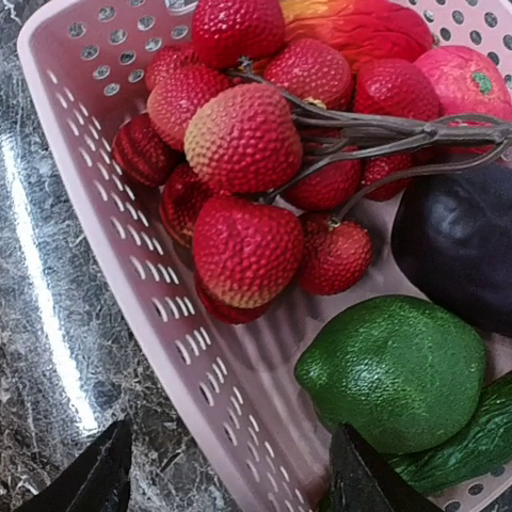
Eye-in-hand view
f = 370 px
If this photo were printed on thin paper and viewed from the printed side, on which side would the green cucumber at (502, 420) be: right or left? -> Right.
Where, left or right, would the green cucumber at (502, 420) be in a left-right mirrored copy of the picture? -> Left.
